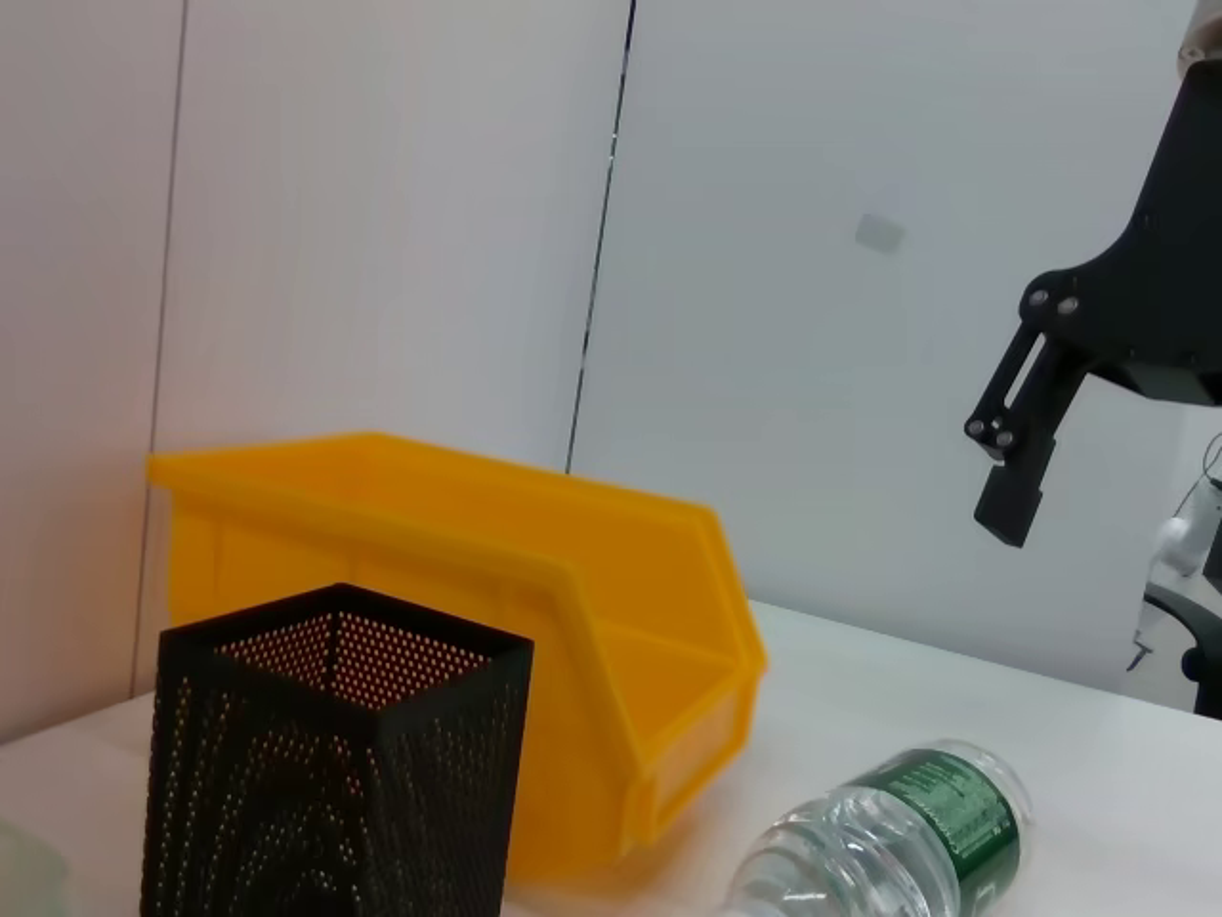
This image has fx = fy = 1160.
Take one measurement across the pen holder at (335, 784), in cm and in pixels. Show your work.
Physical size ≈ 9.5 cm
Edges: (152, 748), (520, 758)
Apparent size = √((520 − 152)² + (758 − 748)²) = 368 px
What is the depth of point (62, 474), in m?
0.468
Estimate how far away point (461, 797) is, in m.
0.302
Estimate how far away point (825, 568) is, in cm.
80.3
